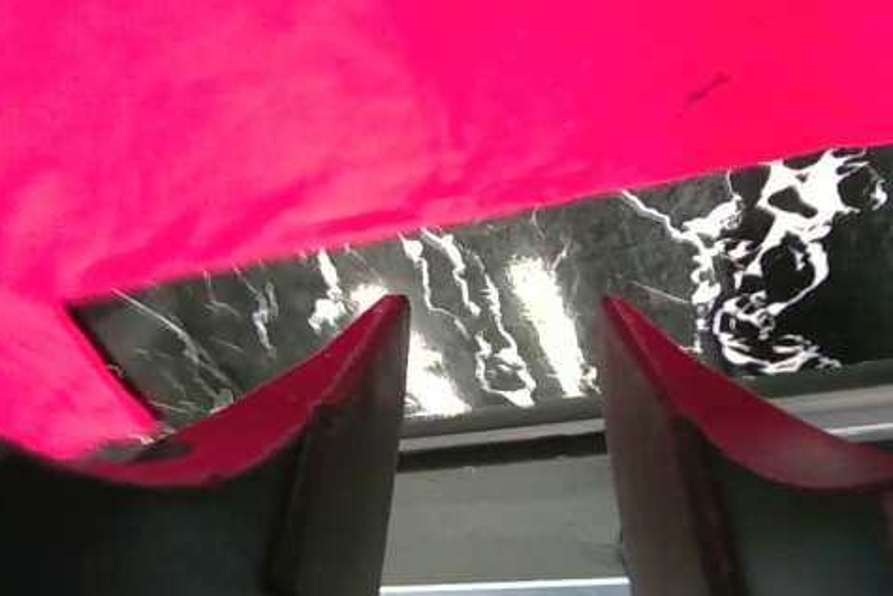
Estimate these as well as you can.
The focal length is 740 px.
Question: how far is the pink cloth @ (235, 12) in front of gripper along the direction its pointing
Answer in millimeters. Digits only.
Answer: 115

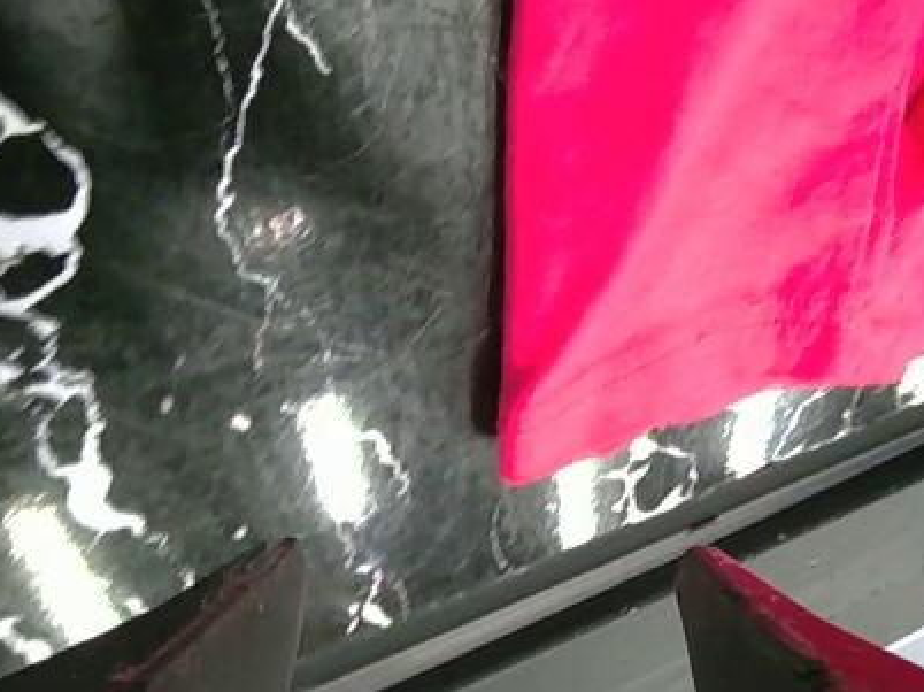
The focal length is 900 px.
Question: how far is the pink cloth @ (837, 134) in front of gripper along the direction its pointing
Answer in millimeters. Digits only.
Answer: 90

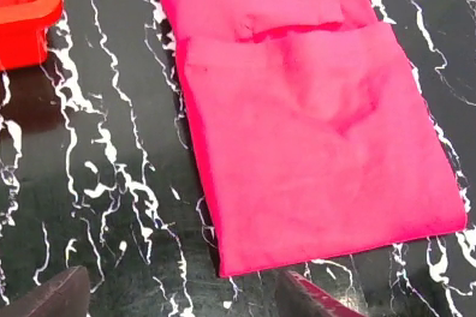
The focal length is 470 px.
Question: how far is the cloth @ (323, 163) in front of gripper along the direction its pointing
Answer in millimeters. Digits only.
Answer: 202

